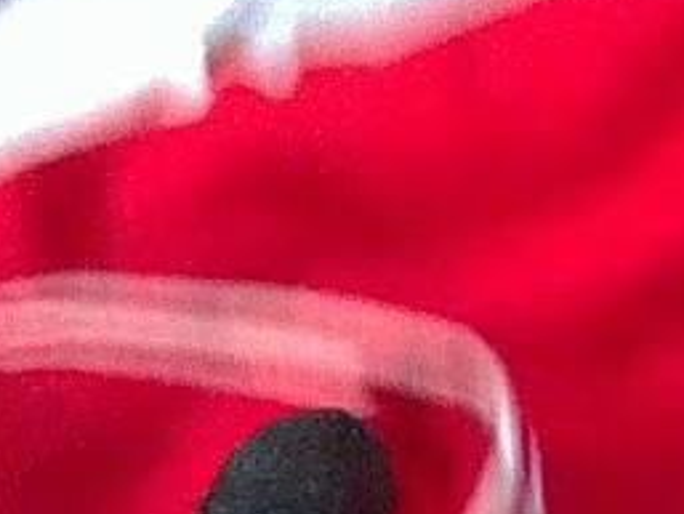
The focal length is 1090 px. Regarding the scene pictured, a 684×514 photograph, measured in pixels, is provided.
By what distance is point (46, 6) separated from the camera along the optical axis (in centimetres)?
52.4

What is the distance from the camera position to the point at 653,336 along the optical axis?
0.15m

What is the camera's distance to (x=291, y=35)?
1.440 ft

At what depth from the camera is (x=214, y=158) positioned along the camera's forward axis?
23.6 centimetres

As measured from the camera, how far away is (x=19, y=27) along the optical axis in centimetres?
51.2

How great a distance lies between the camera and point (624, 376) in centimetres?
14.6

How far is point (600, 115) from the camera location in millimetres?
213

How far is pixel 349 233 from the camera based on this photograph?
214mm

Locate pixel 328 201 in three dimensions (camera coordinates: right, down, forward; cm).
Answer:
(-0.2, -1.1, 22.0)

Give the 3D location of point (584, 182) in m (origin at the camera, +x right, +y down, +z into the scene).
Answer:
(0.047, -0.014, 0.206)

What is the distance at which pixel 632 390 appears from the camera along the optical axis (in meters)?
0.14

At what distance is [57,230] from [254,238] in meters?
0.04

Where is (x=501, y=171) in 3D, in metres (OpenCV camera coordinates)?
(0.032, -0.017, 0.213)
